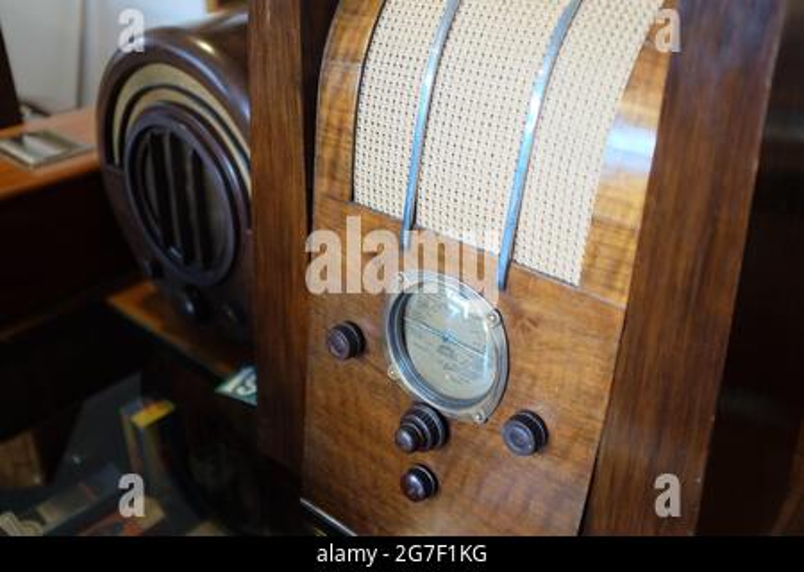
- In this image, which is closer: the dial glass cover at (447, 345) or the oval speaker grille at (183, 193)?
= dial glass cover
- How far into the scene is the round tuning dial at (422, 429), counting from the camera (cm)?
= 101.3
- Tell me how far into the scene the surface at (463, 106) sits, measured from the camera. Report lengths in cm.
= 92.5
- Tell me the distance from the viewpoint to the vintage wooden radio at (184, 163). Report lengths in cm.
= 121.6
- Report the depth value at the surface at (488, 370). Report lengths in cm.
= 97.5
